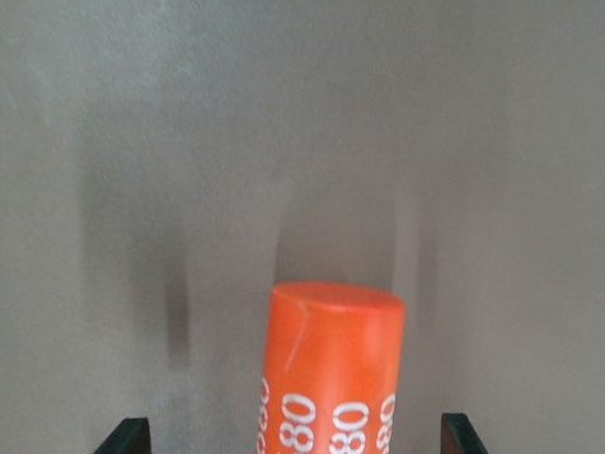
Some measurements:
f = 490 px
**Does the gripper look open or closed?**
Open

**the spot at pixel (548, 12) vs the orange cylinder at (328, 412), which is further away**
the spot at pixel (548, 12)

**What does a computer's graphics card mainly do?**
It processes and produces the images shown on the screen.

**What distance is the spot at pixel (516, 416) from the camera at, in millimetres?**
200 millimetres

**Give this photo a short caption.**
Orange cylinder between two gripper fingertips

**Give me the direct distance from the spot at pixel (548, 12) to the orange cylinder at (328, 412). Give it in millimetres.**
175 millimetres

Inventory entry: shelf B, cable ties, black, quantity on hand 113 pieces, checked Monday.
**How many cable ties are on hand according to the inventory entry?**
113 pieces

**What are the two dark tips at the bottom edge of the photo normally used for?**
They are gripper fingers, used for grasping and holding objects.

